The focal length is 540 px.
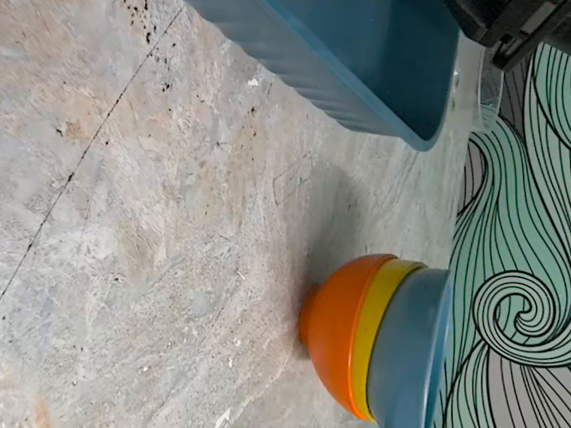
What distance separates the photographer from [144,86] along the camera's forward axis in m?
0.26

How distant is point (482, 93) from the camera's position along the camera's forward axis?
877mm

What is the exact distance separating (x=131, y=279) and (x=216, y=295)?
0.249 feet

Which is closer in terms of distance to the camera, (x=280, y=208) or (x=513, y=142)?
(x=280, y=208)

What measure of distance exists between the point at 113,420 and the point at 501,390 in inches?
26.34

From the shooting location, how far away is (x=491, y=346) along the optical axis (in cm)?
82.4

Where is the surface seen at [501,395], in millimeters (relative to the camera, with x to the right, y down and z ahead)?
(283, 227, 811)

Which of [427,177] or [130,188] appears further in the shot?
[427,177]

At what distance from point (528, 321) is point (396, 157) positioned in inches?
14.65

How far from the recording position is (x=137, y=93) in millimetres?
252

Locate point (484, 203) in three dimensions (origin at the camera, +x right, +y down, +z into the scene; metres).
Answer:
(0.284, -0.018, 0.855)

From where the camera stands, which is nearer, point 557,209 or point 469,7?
point 469,7

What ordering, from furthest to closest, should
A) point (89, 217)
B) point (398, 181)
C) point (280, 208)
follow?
point (398, 181), point (280, 208), point (89, 217)

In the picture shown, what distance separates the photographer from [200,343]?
0.32 metres

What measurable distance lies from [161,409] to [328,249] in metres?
0.20

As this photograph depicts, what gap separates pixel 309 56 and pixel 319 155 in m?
0.17

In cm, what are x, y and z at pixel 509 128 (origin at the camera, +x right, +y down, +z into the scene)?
(32.3, -12.1, 85.5)

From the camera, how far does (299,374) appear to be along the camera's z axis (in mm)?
441

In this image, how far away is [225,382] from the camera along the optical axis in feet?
1.16

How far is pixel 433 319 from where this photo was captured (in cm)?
35.4

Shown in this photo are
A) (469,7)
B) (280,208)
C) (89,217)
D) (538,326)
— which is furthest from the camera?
(538,326)

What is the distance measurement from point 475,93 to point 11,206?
72.1 cm

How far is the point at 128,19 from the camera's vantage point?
24.0 cm
